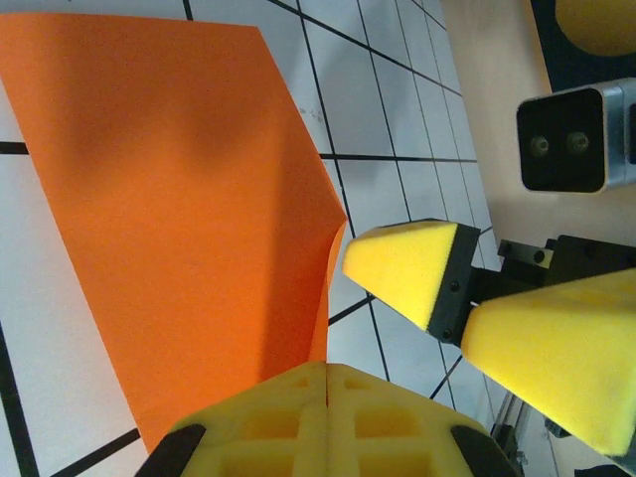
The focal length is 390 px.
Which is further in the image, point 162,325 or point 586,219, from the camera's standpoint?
point 586,219

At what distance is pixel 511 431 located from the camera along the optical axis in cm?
44.9

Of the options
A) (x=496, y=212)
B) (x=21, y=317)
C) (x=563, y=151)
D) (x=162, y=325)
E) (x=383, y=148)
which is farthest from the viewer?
(x=496, y=212)

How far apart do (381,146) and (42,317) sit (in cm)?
27.1

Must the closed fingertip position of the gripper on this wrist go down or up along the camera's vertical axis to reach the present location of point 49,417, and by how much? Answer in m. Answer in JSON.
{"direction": "down", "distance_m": 0.018}

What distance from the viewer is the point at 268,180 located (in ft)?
0.515

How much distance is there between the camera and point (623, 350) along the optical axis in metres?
0.083

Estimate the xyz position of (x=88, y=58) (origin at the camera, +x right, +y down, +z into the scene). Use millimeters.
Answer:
(-78, -63, 134)

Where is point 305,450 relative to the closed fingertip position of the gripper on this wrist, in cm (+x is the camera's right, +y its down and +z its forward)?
(-0.3, -0.3, -3.6)

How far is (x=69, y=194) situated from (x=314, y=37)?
0.211 metres

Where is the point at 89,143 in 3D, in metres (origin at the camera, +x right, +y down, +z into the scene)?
(-0.076, -0.033, 0.131)

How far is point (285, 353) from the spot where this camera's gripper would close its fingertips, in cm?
5.4

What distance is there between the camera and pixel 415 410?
69 mm

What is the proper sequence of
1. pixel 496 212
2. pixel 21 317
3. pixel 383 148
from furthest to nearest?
pixel 496 212, pixel 383 148, pixel 21 317

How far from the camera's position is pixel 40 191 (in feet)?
0.407

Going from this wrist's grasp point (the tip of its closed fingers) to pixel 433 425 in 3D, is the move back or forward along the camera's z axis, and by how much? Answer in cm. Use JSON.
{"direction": "back", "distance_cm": 3.0}

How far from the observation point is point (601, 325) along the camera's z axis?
85 millimetres

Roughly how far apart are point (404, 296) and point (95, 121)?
14.8 centimetres

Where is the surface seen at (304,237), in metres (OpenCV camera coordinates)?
(-0.005, -0.002, 0.156)

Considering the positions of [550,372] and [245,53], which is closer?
[550,372]

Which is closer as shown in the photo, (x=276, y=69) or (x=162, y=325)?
(x=162, y=325)

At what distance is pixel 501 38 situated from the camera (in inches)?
23.24

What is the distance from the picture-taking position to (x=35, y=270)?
119mm

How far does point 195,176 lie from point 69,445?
0.096 meters

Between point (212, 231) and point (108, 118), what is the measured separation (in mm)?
52

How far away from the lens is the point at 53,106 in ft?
0.414

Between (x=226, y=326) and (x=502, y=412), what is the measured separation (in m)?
0.440
